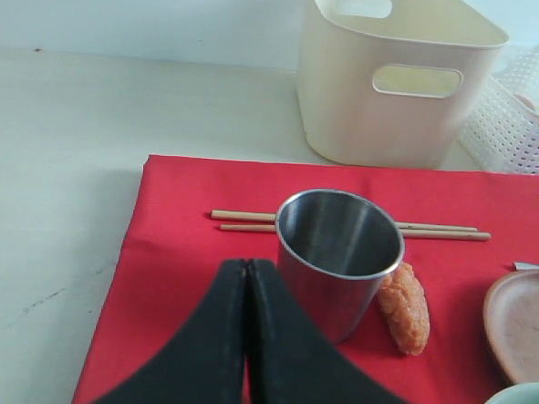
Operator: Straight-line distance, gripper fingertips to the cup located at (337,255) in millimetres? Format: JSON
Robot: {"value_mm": 211}
